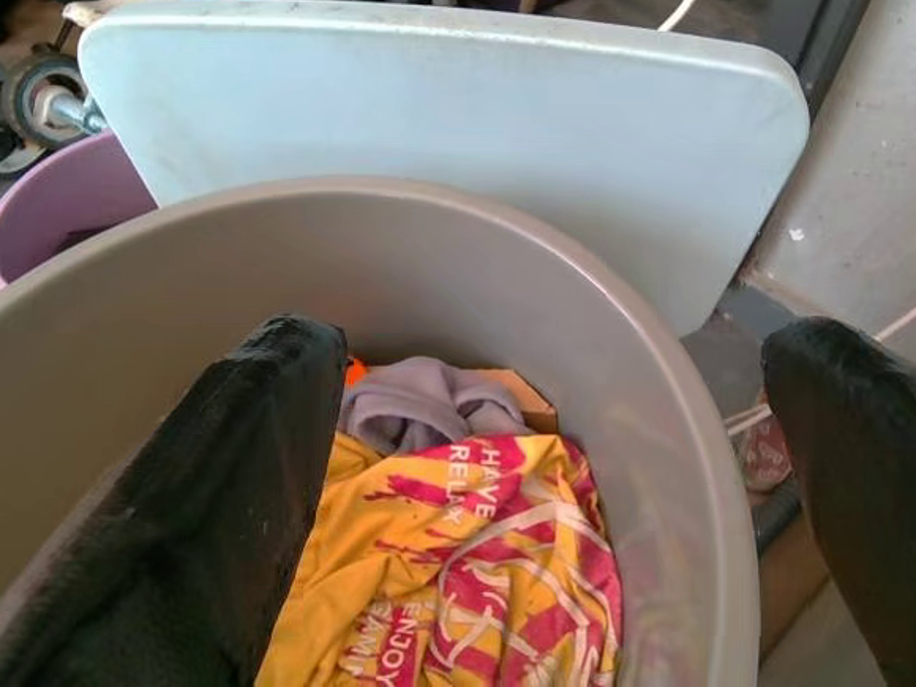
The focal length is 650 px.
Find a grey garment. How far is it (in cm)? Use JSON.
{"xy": [416, 403], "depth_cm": 35.0}
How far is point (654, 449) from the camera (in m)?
0.293
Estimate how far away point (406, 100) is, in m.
0.345
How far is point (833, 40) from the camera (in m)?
0.675
